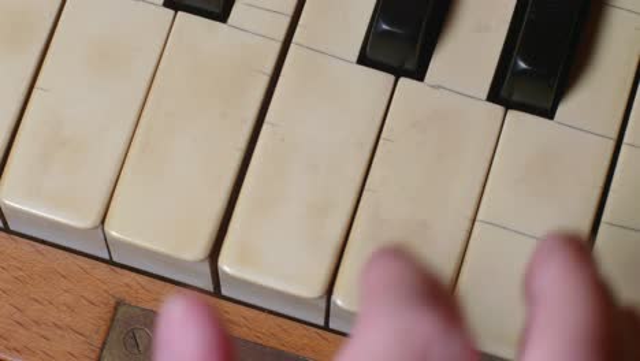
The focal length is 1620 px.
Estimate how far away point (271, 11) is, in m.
0.341
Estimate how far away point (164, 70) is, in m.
0.337
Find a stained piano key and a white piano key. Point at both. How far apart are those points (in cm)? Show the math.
Stained piano key: at (188, 149), depth ≈ 33.2 cm
White piano key: at (304, 185), depth ≈ 33.1 cm
Offset in the image plane ≈ 2.5 cm
Depth offset = 33.2 - 33.1 = 0.1 cm
Total distance = √(offset in the image plane² + depth offset²) = √(2.5² + 0.1²) = 2.5 cm
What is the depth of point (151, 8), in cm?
34.1
